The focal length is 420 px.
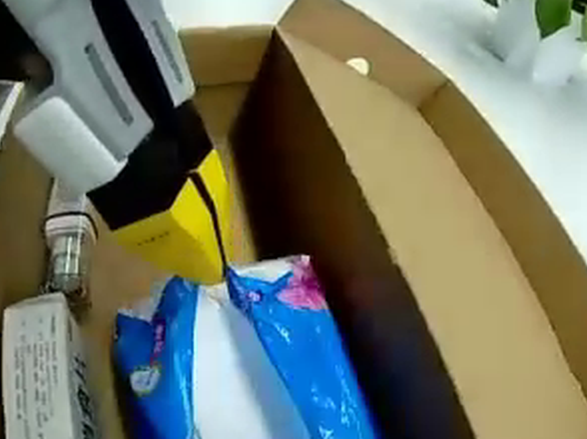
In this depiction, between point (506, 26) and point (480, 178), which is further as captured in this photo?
point (506, 26)

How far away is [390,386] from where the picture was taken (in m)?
0.14

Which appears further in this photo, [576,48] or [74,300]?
[576,48]

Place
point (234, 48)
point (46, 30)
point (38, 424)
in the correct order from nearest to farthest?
point (46, 30) < point (38, 424) < point (234, 48)

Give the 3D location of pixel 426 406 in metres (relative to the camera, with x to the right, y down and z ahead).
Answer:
(0.042, 0.060, 0.121)

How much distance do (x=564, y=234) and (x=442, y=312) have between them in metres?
0.15

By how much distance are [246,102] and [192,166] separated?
15.3cm

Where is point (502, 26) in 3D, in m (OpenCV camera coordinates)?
(0.294, -0.292, 0.516)

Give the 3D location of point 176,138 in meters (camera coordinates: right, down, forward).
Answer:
(-0.041, -0.029, 0.144)

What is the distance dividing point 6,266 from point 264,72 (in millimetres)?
194

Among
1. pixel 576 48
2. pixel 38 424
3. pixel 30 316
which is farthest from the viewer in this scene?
pixel 576 48

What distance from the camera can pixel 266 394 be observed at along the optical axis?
0.467 feet

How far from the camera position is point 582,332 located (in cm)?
19.8

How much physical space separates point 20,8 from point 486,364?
18.0 centimetres

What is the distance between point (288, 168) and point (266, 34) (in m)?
0.10

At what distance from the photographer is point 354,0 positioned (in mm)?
588

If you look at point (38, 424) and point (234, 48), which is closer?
point (38, 424)

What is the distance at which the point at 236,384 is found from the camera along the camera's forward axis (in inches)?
5.64

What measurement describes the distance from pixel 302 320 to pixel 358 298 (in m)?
0.02

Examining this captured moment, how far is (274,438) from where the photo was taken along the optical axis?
0.13 meters

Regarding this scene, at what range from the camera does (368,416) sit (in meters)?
0.14

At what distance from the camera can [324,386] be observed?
145 millimetres

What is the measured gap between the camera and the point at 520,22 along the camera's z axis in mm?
468
